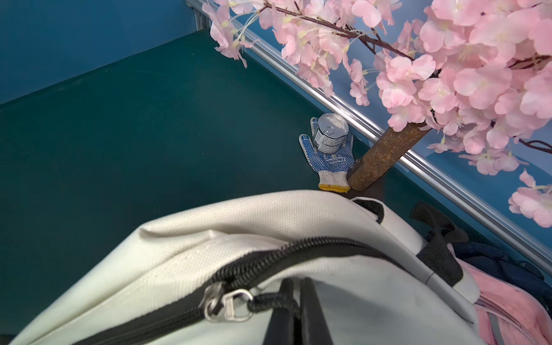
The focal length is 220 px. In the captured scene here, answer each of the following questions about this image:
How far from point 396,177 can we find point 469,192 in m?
0.158

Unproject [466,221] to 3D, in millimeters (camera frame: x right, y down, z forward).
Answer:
(483, 115, 527)

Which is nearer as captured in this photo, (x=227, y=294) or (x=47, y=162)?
(x=227, y=294)

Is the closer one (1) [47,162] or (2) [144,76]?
(1) [47,162]

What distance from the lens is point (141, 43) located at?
0.633 meters

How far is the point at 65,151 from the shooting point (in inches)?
17.59

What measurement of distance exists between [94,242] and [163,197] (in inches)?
4.77

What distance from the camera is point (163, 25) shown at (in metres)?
0.654

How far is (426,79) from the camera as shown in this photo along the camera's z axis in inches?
9.02

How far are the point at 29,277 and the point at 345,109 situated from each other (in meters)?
0.673

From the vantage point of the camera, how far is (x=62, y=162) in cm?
43.5

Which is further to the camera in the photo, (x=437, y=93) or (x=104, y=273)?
(x=437, y=93)

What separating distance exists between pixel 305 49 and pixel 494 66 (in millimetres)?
182

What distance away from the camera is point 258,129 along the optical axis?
571mm

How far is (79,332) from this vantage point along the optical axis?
115 mm

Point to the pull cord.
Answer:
[269,303]

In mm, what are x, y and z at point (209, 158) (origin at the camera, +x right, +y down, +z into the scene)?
(-151, -30, 500)

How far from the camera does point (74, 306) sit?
12.0 centimetres
